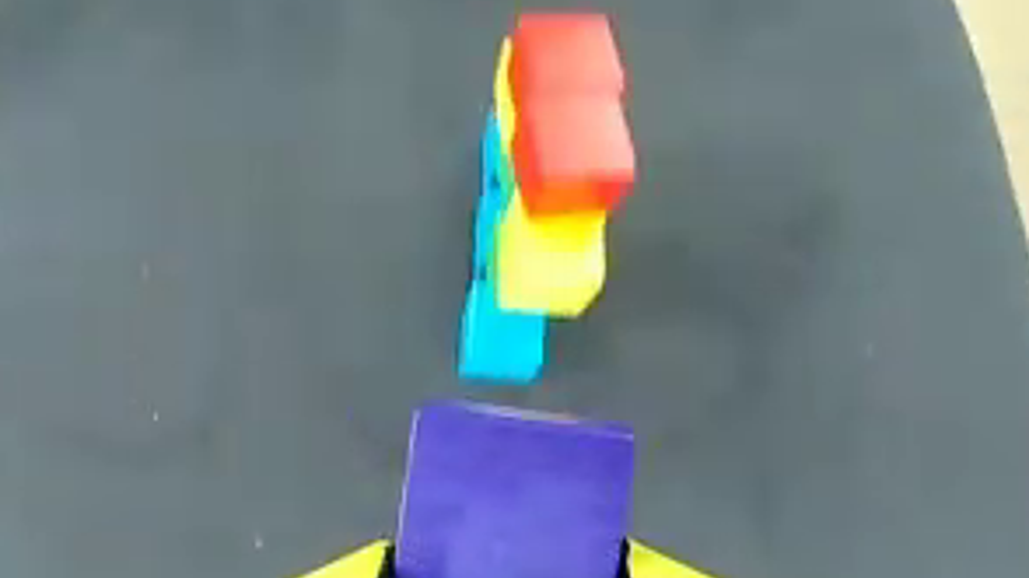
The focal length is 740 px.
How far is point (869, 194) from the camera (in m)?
0.380
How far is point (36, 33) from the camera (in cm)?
32.7
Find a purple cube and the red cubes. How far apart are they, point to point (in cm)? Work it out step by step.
Purple cube: at (516, 513), depth ~ 8.8 cm
Red cubes: at (572, 106), depth ~ 22.2 cm
Offset across the image ~ 8.3 cm
Depth offset = 22.2 - 8.8 = 13.4 cm
Distance = sqrt(offset across the image**2 + depth offset**2) = sqrt(8.3**2 + 13.4**2) = 15.8 cm
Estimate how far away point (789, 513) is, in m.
0.311
